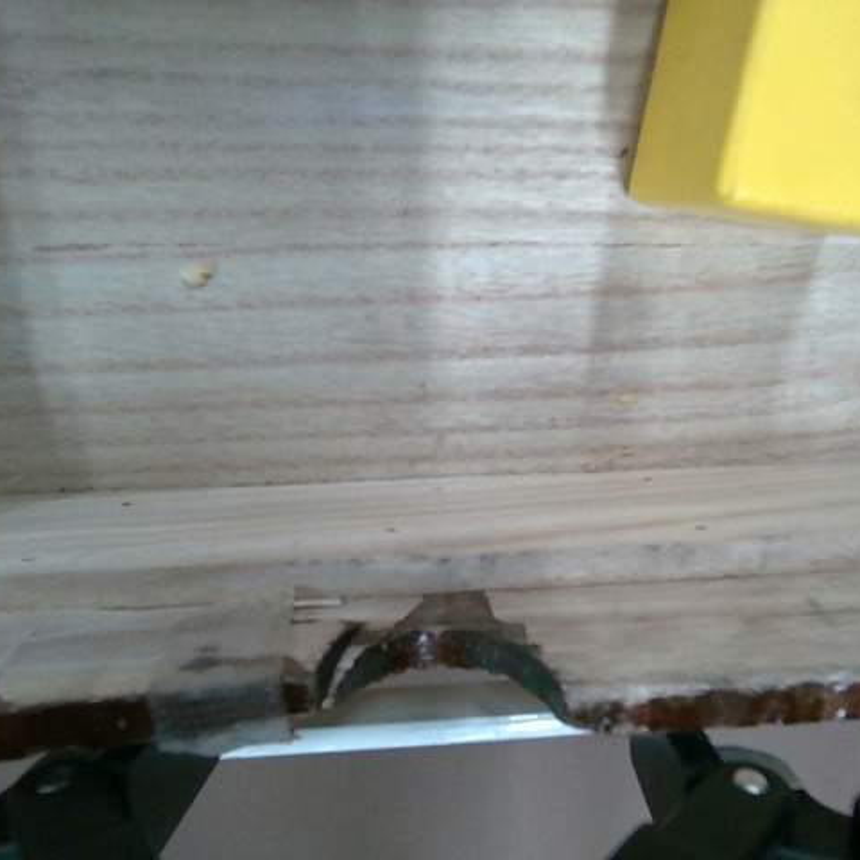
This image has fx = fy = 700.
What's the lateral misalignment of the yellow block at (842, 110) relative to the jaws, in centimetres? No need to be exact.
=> Right by 7 centimetres.
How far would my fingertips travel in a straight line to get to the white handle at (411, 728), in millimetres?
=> Around 36 millimetres.
